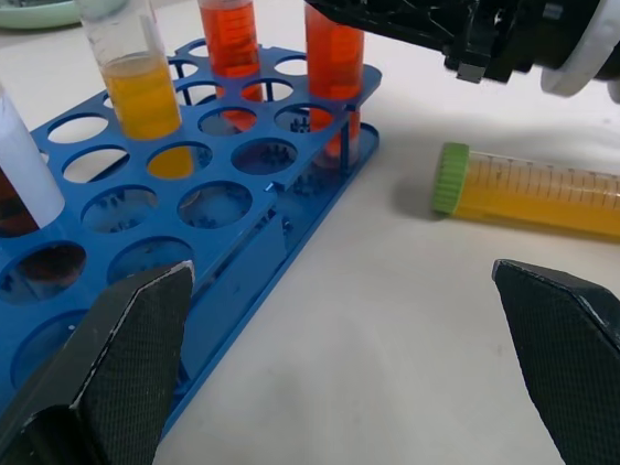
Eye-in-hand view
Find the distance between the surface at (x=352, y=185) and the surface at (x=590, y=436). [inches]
7.2

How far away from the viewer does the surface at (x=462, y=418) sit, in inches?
5.7

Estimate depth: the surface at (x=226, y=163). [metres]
0.181

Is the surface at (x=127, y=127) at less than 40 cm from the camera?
yep

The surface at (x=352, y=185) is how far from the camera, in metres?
0.240

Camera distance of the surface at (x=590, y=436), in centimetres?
6.9

